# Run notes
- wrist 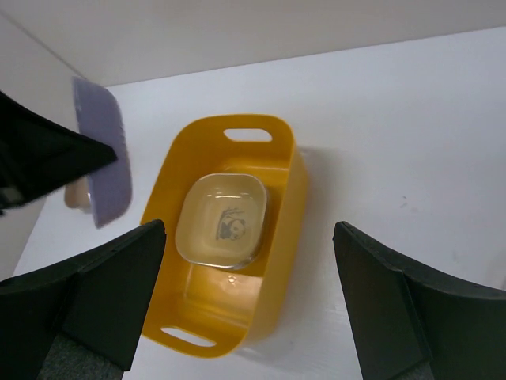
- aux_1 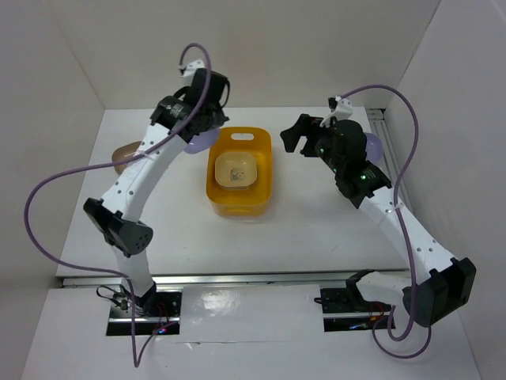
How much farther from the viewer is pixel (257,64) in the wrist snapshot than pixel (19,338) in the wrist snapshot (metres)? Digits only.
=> 0.584
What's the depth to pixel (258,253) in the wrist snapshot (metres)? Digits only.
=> 0.438
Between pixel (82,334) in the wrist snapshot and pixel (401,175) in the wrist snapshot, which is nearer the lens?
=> pixel (82,334) in the wrist snapshot
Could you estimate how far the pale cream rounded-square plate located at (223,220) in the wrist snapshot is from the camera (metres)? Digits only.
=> 0.495
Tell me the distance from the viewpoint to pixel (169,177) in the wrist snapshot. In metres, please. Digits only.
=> 0.481
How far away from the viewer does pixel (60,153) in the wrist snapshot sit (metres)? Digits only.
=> 0.229
